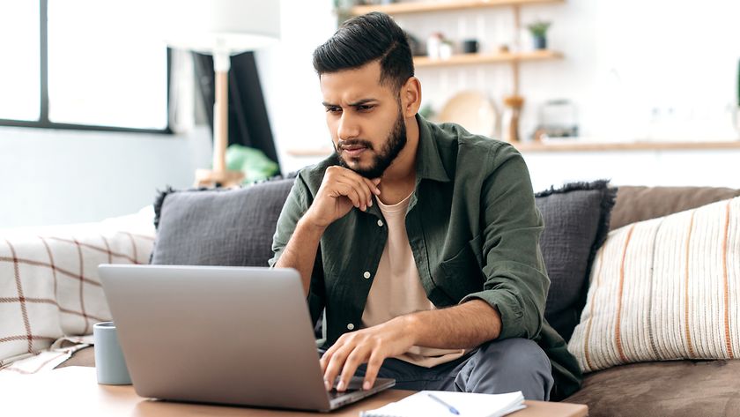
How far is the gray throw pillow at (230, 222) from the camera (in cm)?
235.7
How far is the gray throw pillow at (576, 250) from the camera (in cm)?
210.4
